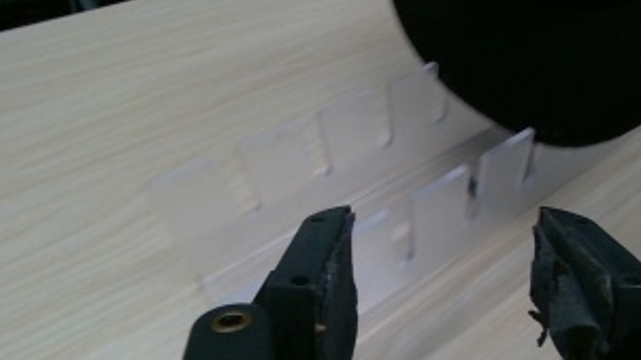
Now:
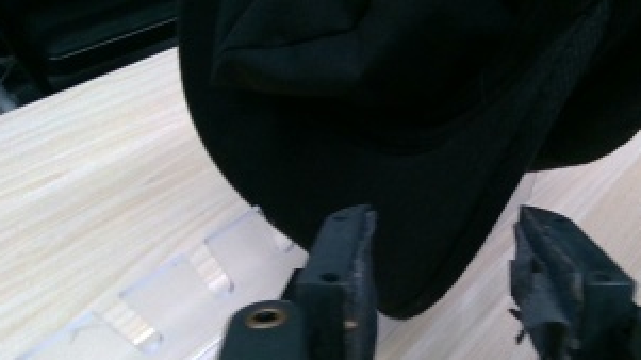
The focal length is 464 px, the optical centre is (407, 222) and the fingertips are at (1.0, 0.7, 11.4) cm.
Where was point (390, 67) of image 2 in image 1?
out of view
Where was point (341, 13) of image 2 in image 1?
out of view
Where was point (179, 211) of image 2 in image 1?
[321, 89]
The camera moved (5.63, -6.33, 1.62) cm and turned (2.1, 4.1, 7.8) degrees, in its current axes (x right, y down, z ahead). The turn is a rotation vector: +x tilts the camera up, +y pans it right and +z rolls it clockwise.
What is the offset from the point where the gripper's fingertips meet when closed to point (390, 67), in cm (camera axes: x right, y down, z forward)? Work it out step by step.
Same point in image 1: out of view, so can't triangulate
Depth ≈ 14.7 cm
Right of the camera = (x − centre x) × depth ÷ focal length = (390 − 407) × 14.7 ÷ 464 = -0.5 cm
Down from the camera = (y − centre y) × depth ÷ focal length = (67 − 222) × 14.7 ÷ 464 = -4.9 cm
Offset = (right, down, depth) − fingertips = (-0.5, -4.9, 14.7) − (1.0, 0.7, 11.4) = (-1.5, -5.6, 3.3) cm
Between the fingers? no
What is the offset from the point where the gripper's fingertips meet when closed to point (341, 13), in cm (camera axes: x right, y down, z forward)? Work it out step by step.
Same point in image 1: out of view, so can't triangulate
Depth ≈ 15.1 cm
Right of the camera = (x − centre x) × depth ÷ focal length = (341 − 407) × 15.1 ÷ 464 = -2.1 cm
Down from the camera = (y − centre y) × depth ÷ focal length = (13 − 222) × 15.1 ÷ 464 = -6.8 cm
Offset = (right, down, depth) − fingertips = (-2.1, -6.8, 15.1) − (1.0, 0.7, 11.4) = (-3.1, -7.5, 3.7) cm
Between the fingers? no
